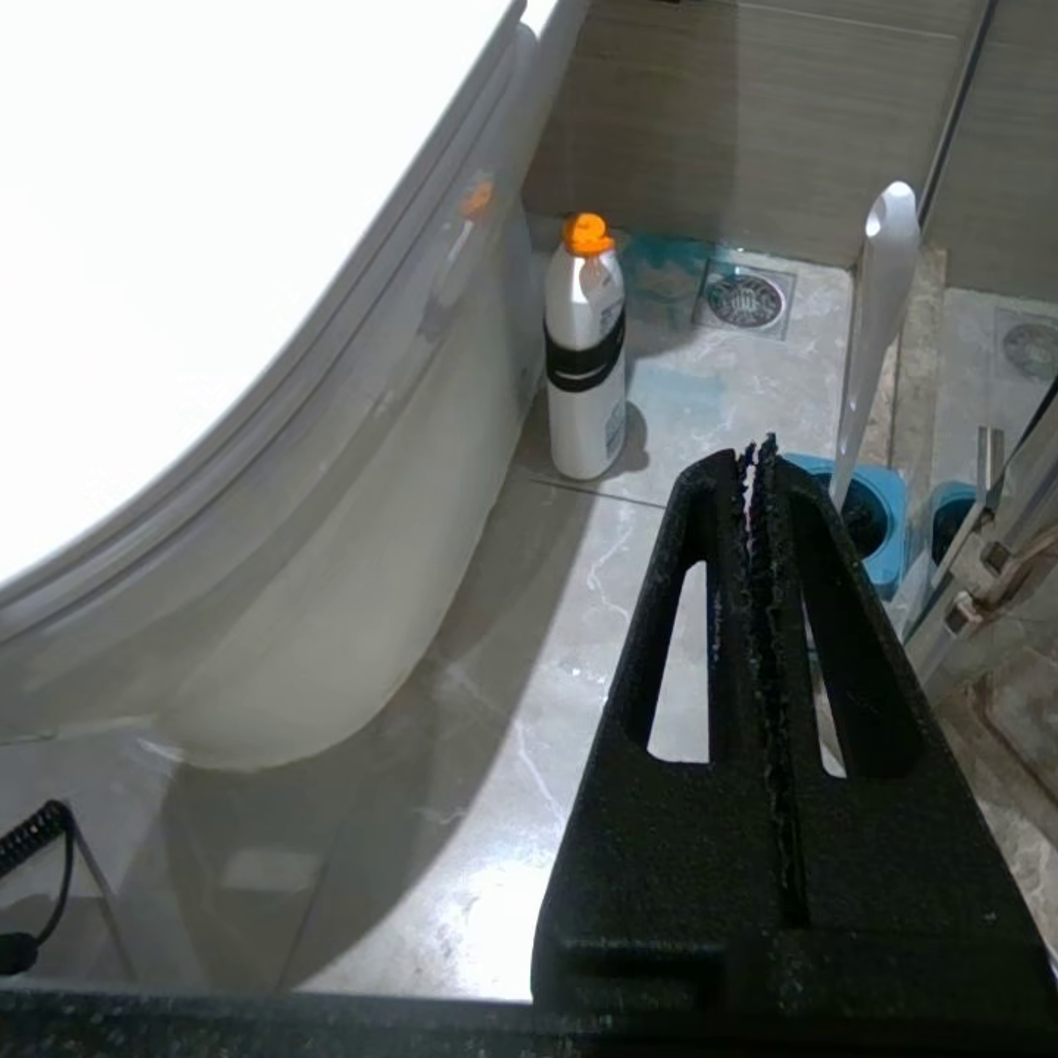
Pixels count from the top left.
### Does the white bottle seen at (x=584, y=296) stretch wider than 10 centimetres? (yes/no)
no

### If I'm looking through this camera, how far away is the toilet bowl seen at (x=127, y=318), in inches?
15 inches

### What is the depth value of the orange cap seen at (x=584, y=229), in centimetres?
63 centimetres

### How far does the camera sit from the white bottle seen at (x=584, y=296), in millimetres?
651 millimetres

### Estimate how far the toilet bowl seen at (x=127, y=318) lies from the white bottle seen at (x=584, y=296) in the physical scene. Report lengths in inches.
13 inches

